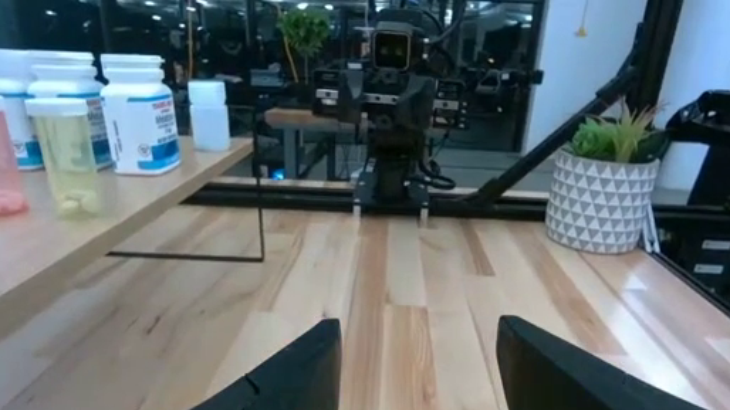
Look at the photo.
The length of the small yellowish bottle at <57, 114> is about 61 millimetres.
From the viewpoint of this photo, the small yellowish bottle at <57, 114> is 227 millimetres away.
